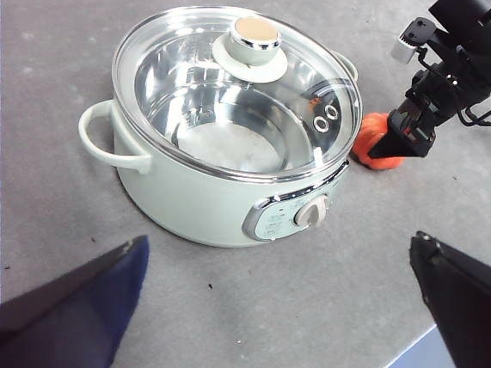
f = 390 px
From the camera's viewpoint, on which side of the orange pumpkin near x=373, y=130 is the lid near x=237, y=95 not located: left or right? Right.
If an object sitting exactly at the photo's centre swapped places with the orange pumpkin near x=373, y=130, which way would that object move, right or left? Right.
